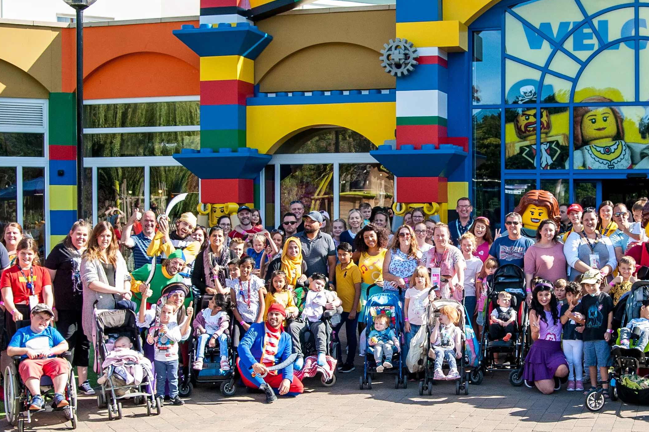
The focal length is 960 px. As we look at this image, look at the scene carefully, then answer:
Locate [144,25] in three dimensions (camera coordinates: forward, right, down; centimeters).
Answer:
(1829, -327, -348)

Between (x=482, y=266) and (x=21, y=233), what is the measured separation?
17.0 ft

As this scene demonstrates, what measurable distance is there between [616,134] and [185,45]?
786cm

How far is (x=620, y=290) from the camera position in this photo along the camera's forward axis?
10004 mm

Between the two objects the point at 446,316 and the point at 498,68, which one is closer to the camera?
the point at 446,316

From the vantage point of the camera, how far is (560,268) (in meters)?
10.6

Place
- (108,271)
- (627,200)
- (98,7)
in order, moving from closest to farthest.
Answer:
(108,271) < (627,200) < (98,7)

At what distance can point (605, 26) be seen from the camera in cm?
1509

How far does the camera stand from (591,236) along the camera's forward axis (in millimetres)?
10670

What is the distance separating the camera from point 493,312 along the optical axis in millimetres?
10675

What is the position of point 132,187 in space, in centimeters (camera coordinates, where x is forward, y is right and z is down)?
(1900, -368, -54)

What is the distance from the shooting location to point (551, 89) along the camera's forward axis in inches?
607

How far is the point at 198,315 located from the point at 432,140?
6109 mm

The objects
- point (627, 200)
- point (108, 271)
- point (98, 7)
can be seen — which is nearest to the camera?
point (108, 271)

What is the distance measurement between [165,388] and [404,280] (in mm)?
2930

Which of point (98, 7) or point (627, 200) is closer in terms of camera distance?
point (627, 200)

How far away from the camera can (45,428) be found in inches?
353

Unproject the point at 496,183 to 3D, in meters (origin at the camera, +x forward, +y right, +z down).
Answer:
(15.71, 2.84, -0.54)

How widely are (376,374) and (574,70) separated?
21.8ft

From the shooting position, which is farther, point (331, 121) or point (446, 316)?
point (331, 121)

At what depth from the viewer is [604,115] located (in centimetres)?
1509

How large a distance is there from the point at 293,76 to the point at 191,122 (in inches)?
92.5

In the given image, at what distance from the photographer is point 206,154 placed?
667 inches
